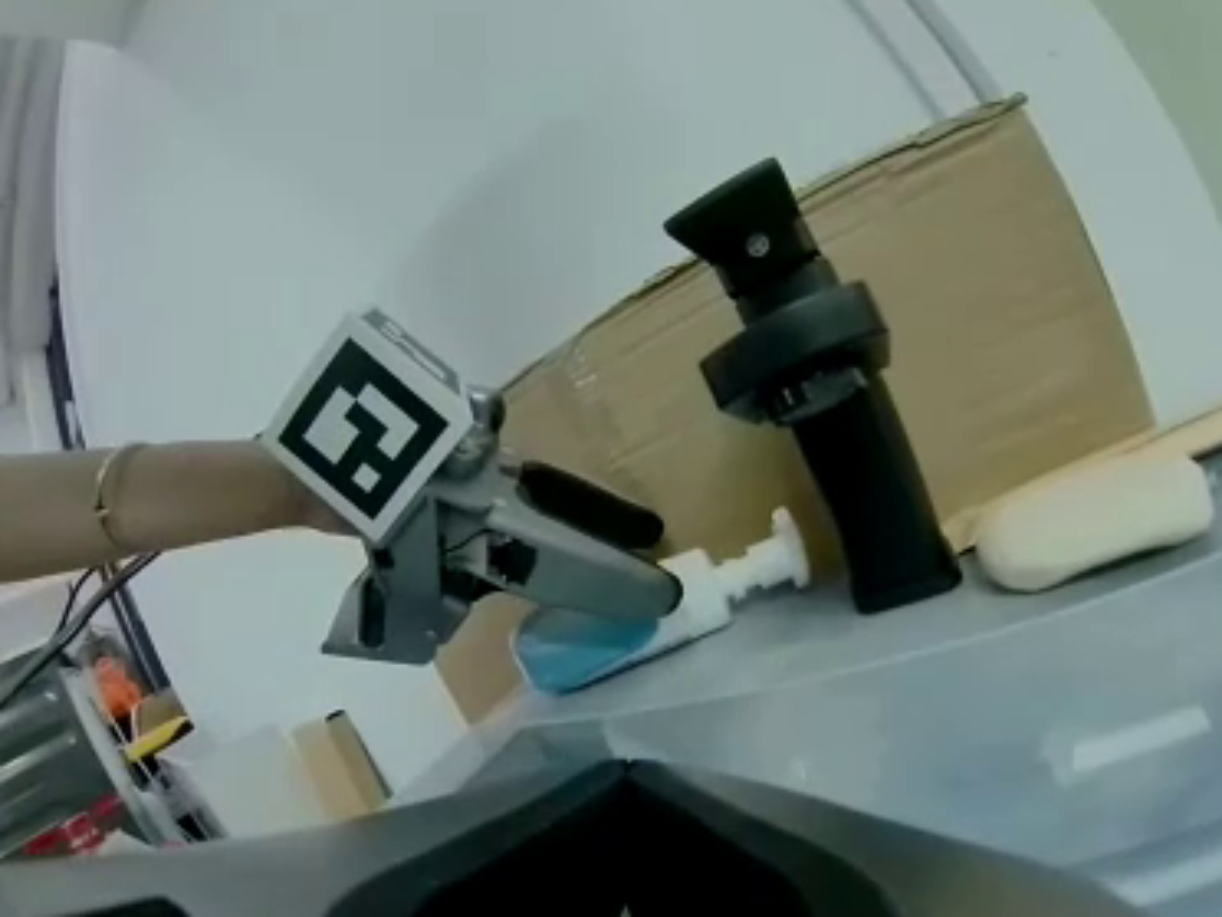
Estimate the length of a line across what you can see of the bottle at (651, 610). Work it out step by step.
Physical size ≈ 16.7 cm
Edges: (519, 666), (804, 547)
Size in the image = √((804 − 519)² + (666 − 547)²) = 309 px
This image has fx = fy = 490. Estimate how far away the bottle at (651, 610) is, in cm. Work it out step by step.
Distance = focal length × physical size / size in the image = 490 × 16.7 / 309 = 26.5 cm
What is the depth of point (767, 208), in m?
0.150
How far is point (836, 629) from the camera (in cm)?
20.6
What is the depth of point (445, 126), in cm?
34.5
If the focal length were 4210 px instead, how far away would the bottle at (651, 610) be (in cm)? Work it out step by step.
Distance = focal length × physical size / size in the image = 4210 × 16.7 / 309 = 227.5 cm
